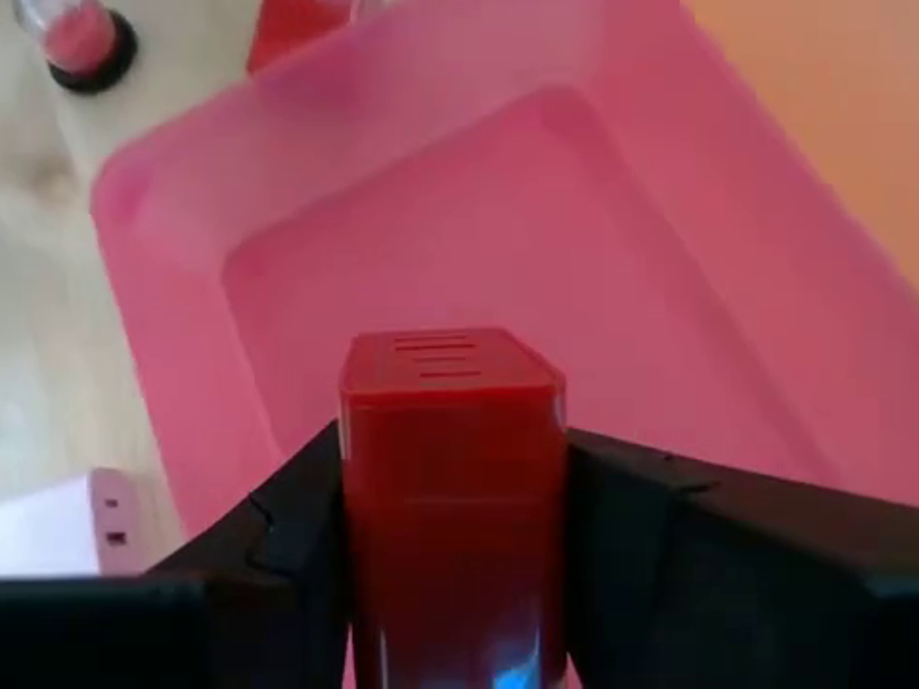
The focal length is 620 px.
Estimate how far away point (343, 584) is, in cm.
8.1
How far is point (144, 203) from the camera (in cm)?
21.9
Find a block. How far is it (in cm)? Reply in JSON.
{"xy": [450, 487], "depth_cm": 7.4}
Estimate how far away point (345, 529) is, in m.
0.080
